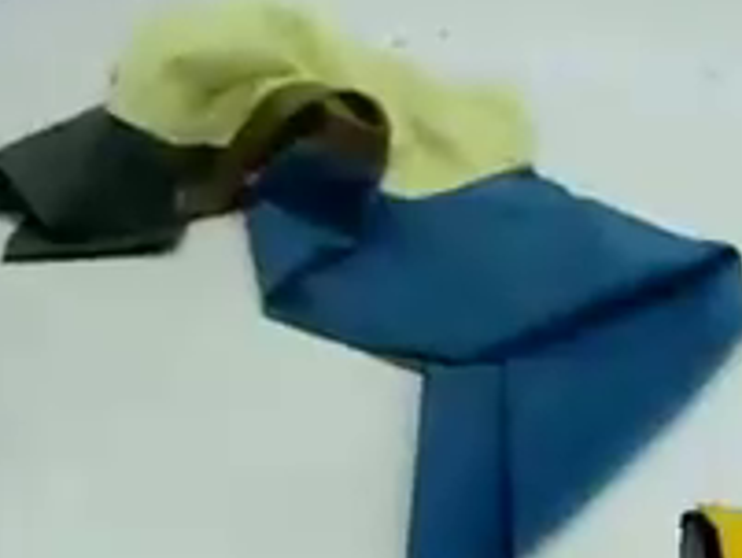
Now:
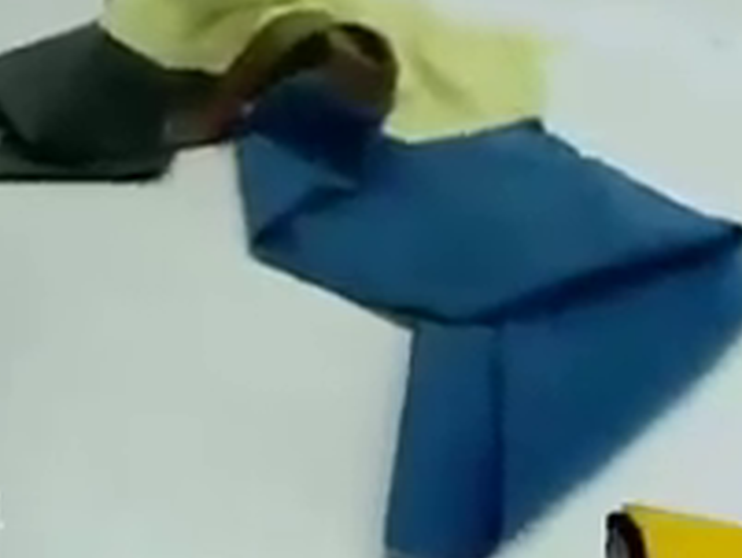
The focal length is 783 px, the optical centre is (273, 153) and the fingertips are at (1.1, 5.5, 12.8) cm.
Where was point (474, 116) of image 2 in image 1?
[467, 168]
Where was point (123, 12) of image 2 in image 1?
[128, 95]
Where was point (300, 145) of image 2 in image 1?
[304, 209]
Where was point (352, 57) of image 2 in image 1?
[348, 121]
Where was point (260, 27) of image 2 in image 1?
[258, 100]
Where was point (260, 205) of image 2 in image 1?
[269, 267]
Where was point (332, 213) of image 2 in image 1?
[338, 270]
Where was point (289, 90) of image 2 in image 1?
[291, 158]
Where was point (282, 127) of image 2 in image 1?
[287, 193]
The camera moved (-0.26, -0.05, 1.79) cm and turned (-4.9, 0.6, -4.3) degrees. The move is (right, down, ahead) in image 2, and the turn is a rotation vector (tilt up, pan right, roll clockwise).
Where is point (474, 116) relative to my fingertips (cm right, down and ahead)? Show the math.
Same point in image 1: (467, 168)
Lens distortion: small
Without the rotation = (467, 168) rotated by (4.9, -0.6, 4.3) degrees = (459, 115)
Shift in x = 459 - 474 = -15 px
Pixels from centre = 459 - 273 = 186 px
Depth = (focal length · move right - pixels from centre · move ahead) / shift = (783 · (-0.26) - 186 · 1.79) / (-15) = (-203.58 - 332.94) / (-15) = -536.52 / (-15) = 35.8 cm
Right of the camera ≈ 9.4 cm
Down from the camera ≈ -1.7 cm
Offset = (right, down, depth) - fingertips = (9.4, -1.7, 35.8) - (1.1, 5.5, 12.8) = (8.3, -7.2, 23.0) cm
Between the fingers? no
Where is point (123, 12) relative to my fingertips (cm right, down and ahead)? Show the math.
Same point in image 1: (128, 95)
Lens distortion: small
Without the rotation = (128, 95) rotated by (4.9, -0.6, 4.3) degrees = (125, 16)
Shift in y = 16 - 12 = 4 px, too small to triangulate
Depth ≈ 34.2 cm
Right of the camera ≈ -6.7 cm
Down from the camera ≈ -6.3 cm
Offset = (right, down, depth) - fingertips = (-6.7, -6.3, 34.2) - (1.1, 5.5, 12.8) = (-7.8, -11.8, 21.4) cm
Between the fingers? no
